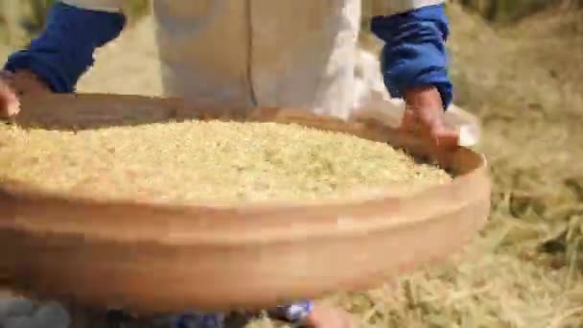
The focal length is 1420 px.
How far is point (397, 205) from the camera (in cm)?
188.5
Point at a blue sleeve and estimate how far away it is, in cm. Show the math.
Location: (414, 51)
Edge pixels: (407, 12), (444, 107)
Span in the image = √((444 − 407)² + (107 − 12)²) = 102 px
True span ≈ 19.0 cm
Depth = focal length × true span ÷ span in the image = 1420 × 19.0 ÷ 102 = 264.5 cm
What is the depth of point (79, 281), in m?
1.81
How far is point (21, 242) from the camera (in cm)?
182.9
